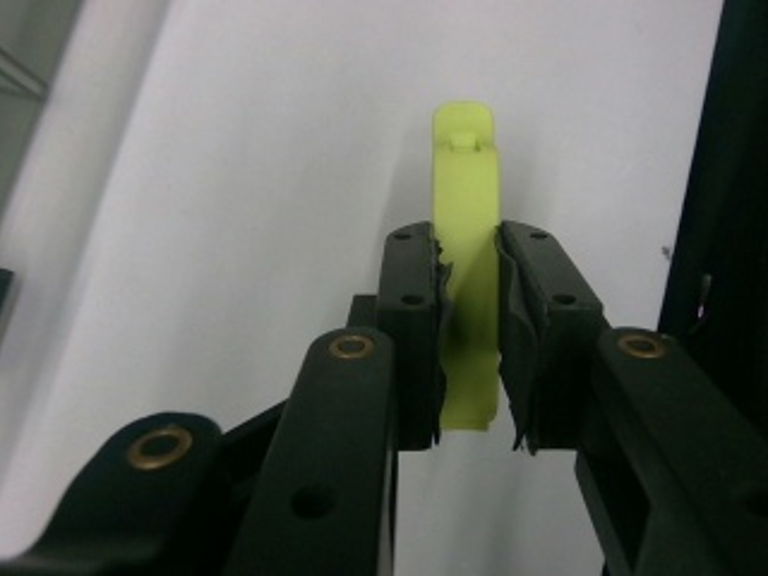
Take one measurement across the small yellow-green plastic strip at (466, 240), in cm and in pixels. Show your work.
Real size ≈ 6.2 cm
Edge pixels: (466, 102), (466, 428)
Apparent size = 428 − 102 = 326 px
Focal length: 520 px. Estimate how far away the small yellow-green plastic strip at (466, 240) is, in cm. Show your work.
Depth = focal length × real size ÷ apparent size = 520 × 6.2 ÷ 326 = 9.9 cm
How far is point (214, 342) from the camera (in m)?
0.130
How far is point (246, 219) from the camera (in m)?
0.134
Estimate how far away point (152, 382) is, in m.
0.128
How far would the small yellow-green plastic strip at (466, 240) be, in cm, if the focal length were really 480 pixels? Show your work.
Depth = focal length × real size ÷ apparent size = 480 × 6.2 ÷ 326 = 9.1 cm
